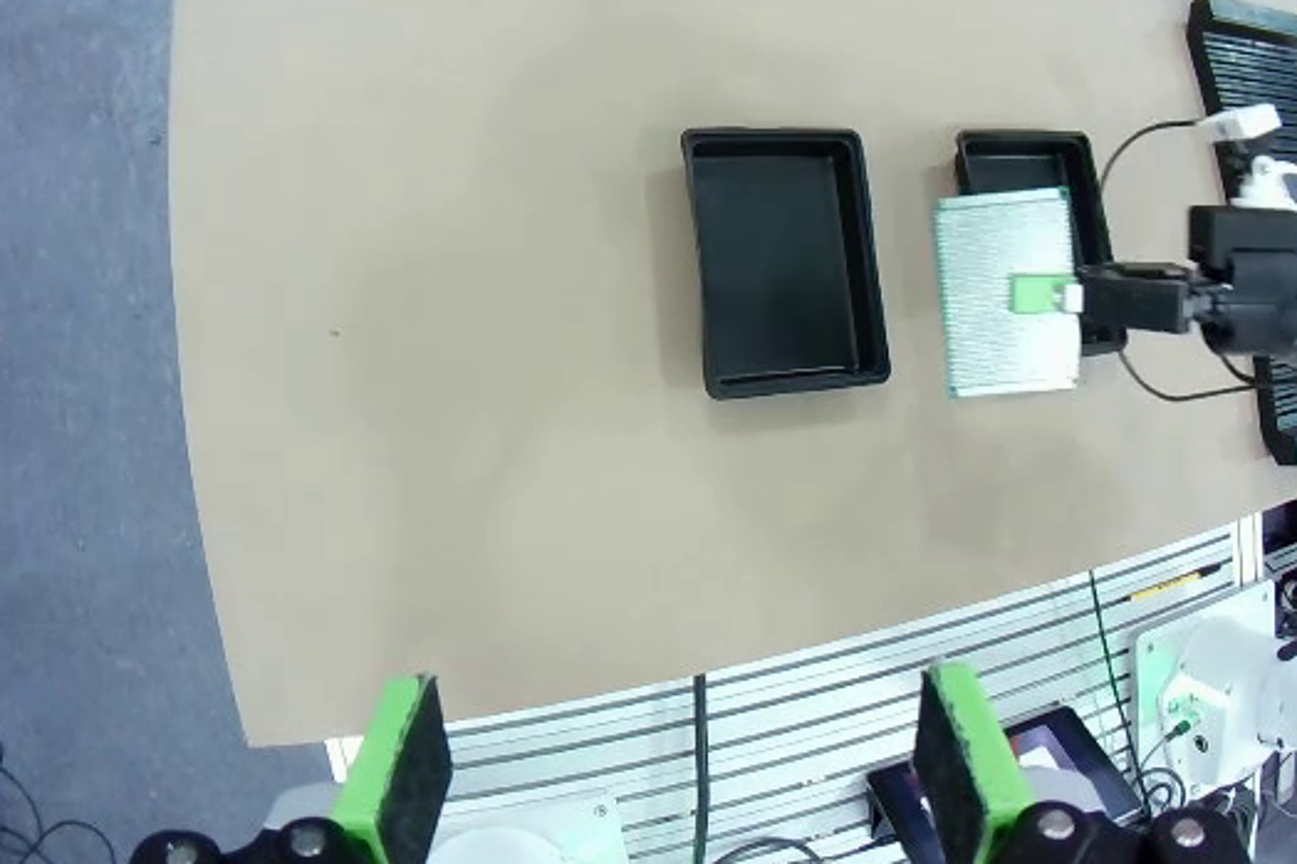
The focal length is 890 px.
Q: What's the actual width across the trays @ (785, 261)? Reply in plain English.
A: Looks like 13.1 cm.
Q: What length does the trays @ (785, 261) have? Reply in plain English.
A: around 19.3 cm
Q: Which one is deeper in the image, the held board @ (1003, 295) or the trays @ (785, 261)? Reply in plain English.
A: The trays is more distant.
